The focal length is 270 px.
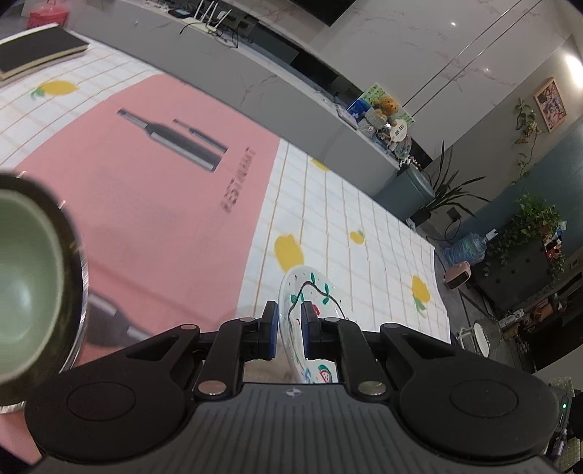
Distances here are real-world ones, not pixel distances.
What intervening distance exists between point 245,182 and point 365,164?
136.6cm

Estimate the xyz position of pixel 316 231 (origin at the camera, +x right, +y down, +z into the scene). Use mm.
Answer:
(38, -19, 422)

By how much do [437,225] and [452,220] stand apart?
15.8 cm

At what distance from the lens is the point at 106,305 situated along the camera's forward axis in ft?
0.590

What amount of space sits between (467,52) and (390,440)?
200.8 centimetres

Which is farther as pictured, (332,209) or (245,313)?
(332,209)

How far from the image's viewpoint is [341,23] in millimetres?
1161

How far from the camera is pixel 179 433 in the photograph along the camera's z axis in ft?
0.138

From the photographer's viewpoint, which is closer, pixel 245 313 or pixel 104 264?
pixel 104 264

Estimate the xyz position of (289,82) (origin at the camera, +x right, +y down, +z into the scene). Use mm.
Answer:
(-15, -861, 1269)

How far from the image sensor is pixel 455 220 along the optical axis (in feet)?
7.089

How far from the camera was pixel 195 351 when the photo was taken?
84 mm

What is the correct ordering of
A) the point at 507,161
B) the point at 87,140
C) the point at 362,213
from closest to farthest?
the point at 87,140 < the point at 362,213 < the point at 507,161

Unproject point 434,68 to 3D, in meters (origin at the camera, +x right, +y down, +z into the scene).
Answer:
(0.895, -1.109, 1.276)

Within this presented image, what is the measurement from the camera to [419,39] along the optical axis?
1.160 meters

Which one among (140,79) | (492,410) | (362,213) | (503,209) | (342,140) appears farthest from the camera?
(503,209)

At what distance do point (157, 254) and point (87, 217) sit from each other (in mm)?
82

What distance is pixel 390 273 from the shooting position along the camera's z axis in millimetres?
501

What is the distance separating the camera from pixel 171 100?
38.3 cm

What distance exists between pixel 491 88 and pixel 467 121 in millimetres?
338

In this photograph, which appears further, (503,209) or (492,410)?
(503,209)

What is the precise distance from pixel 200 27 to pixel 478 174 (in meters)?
2.209

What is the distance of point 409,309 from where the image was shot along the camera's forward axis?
477 millimetres
